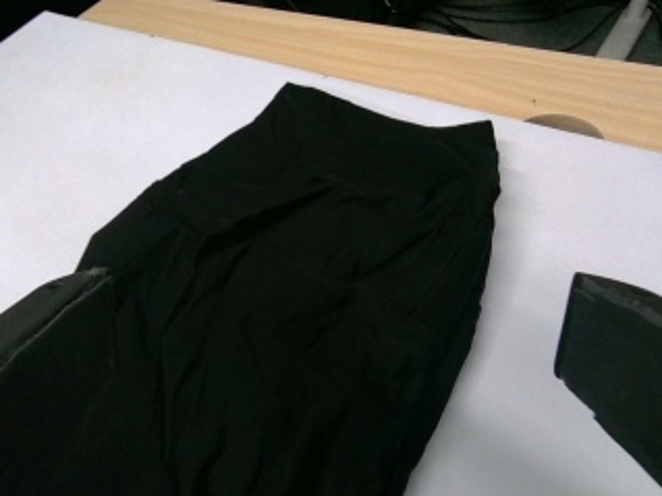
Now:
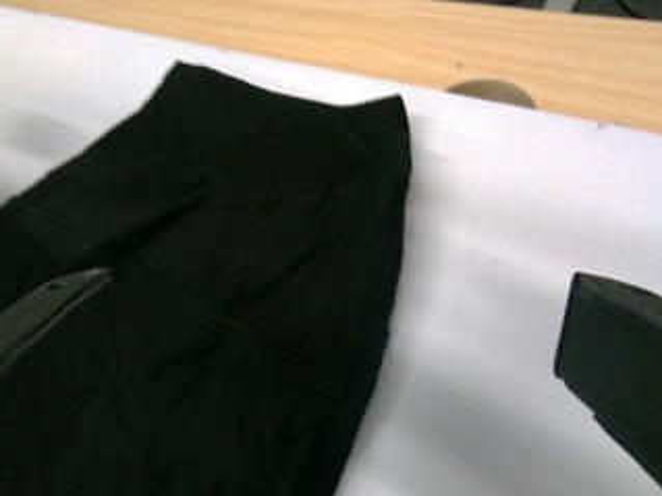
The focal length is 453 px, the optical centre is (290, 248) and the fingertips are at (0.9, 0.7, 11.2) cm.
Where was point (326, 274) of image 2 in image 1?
[433, 256]
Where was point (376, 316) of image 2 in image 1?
[472, 293]
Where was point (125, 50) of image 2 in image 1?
[235, 71]
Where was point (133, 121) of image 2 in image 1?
[252, 128]
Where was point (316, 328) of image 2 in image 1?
[426, 295]
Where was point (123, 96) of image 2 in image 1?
[239, 108]
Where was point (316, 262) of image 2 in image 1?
[423, 246]
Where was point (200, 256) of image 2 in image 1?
[320, 237]
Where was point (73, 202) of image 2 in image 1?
[211, 187]
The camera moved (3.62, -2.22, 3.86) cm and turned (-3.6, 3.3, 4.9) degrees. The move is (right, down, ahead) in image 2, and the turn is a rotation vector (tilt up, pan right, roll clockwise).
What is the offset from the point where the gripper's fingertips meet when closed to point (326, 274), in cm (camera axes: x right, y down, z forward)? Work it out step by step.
In image 1: (433, 256)
Lens distortion: small
With the camera's turn undone = (433, 256) rotated by (3.6, -3.3, -4.9) degrees = (404, 217)
Parallax in x = 404 - 326 = 78 px
Pixels from centre = 404 - 290 = 114 px
Depth = (focal length * move right - pixels from centre * move ahead) / parallax = (453 * 3.62 - 114 * 3.86) / 78 = (1639.86 - 440.04) / 78 = 1199.82 / 78 = 15.4 cm
Right of the camera = (x - centre x) * depth / focal length = (326 - 290) * 15.4 / 453 = 1.2 cm
Down from the camera = (y - centre y) * depth / focal length = (274 - 248) * 15.4 / 453 = 0.9 cm
Offset = (right, down, depth) - fingertips = (1.2, 0.9, 15.4) - (0.9, 0.7, 11.2) = (0.3, 0.2, 4.2) cm
Would closing now pinch that exact spot? no
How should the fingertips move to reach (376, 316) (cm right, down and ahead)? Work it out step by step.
In image 1: (472, 293)
Lens distortion: small
With the camera's turn undone = (472, 293) rotated by (3.6, -3.3, -4.9) degrees = (444, 250)
Parallax in x = 444 - 376 = 68 px
Pixels from centre = 444 - 290 = 154 px
Depth = (focal length * move right - pixels from centre * move ahead) / parallax = (453 * 3.62 - 154 * 3.86) / 68 = (1639.86 - 594.44) / 68 = 1045.42 / 68 = 15.4 cm
Right of the camera = (x - centre x) * depth / focal length = (376 - 290) * 15.4 / 453 = 2.9 cm
Down from the camera = (y - centre y) * depth / focal length = (316 - 248) * 15.4 / 453 = 2.3 cm
Offset = (right, down, depth) - fingertips = (2.9, 2.3, 15.4) - (0.9, 0.7, 11.2) = (2.0, 1.6, 4.2) cm
Would closing now pinch that exact spot? no
